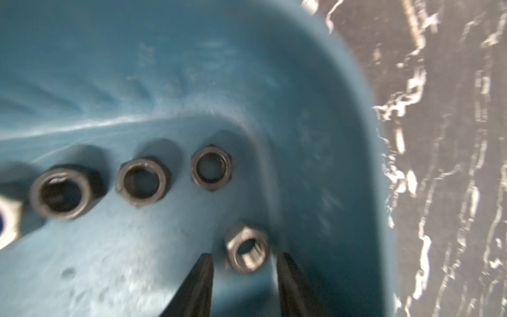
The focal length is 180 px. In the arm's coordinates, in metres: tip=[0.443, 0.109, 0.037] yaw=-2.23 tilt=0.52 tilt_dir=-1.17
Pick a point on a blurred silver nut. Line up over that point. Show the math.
Blurred silver nut: at (247, 250)
Going straight down, the gripper lands at: (243, 253)
Error right in the image ≈ 0.004 m
Error up in the image ≈ 0.000 m
Image right, in the arm's axes = (cos(yaw), sin(yaw)) = (cos(-2.23), sin(-2.23)) = (-0.612, -0.790)
Image up, in the arm's axes = (-sin(yaw), cos(yaw)) = (0.790, -0.612)
Move = error right × image right + error up × image up = 0.004 × (-0.612, -0.790) + 0.000 × (0.790, -0.612) = (-0.002, -0.003) m
Goal = tip + move = (0.443, 0.109) + (-0.002, -0.003) = (0.441, 0.106) m
Distance to move = √((-0.002)² + (-0.003)²) = 0.004 m
Lined up before moving (within 0.02 m)? 0.004 < 0.02, so yes
